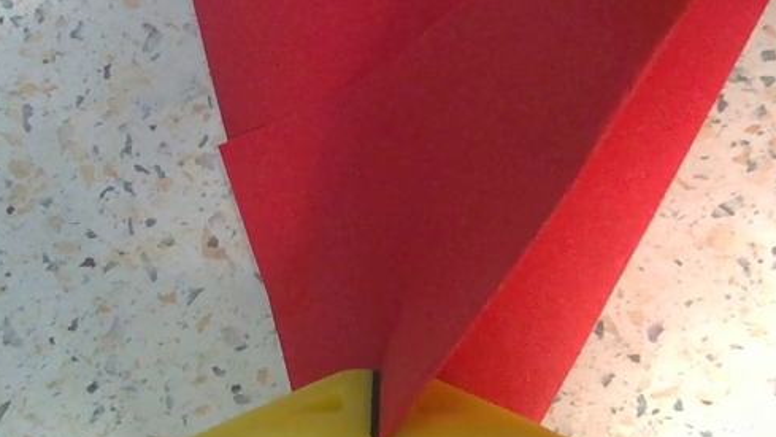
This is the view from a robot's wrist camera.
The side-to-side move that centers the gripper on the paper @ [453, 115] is 1.0cm right.
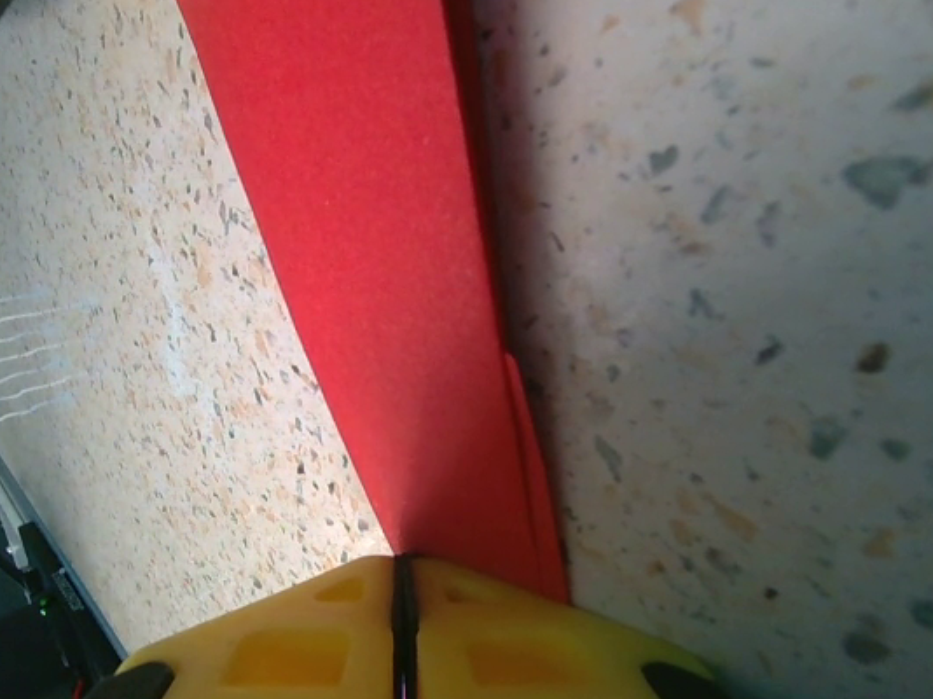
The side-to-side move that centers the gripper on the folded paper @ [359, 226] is 0.6cm left.
